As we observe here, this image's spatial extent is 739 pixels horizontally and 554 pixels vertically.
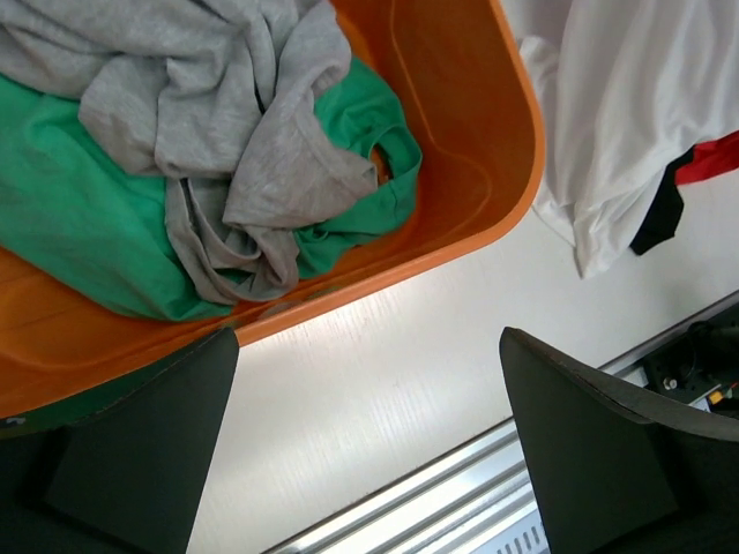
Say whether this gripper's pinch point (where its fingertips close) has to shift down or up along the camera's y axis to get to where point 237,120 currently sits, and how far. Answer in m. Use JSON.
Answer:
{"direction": "up", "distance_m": 0.110}

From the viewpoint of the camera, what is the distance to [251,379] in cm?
36.8

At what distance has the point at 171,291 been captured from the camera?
294mm

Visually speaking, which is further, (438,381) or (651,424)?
(438,381)

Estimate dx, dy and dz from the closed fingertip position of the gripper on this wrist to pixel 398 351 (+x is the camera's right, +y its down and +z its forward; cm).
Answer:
(2.6, 4.4, 26.3)

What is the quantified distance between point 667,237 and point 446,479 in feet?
1.210

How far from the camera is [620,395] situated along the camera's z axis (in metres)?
0.088

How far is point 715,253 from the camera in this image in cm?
56.7

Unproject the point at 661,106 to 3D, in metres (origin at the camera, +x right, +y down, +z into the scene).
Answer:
(0.262, -0.161, 0.406)

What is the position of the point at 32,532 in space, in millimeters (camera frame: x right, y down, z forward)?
(-49, 36, 64)

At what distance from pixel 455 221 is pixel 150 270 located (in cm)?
20.7

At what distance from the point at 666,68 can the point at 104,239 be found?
0.470 m

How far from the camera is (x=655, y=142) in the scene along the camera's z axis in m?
0.414

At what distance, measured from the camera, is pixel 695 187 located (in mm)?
569

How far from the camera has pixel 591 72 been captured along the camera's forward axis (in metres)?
0.444

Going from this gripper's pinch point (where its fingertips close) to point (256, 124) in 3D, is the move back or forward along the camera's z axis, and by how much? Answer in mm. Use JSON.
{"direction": "forward", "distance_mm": 109}

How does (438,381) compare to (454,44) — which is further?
(438,381)

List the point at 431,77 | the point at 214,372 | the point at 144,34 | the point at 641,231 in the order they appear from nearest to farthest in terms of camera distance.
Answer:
the point at 214,372
the point at 144,34
the point at 431,77
the point at 641,231

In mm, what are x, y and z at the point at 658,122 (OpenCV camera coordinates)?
(261, -147, 409)

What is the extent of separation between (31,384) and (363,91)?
0.318 m

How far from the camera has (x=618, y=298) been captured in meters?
0.506

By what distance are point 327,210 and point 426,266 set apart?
10.8cm

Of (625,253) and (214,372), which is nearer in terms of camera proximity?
(214,372)

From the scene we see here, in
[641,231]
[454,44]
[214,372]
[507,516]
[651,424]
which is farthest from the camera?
[641,231]

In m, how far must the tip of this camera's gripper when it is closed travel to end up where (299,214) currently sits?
0.168

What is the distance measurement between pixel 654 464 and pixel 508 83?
0.273 m

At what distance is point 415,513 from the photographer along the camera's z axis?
0.399 meters
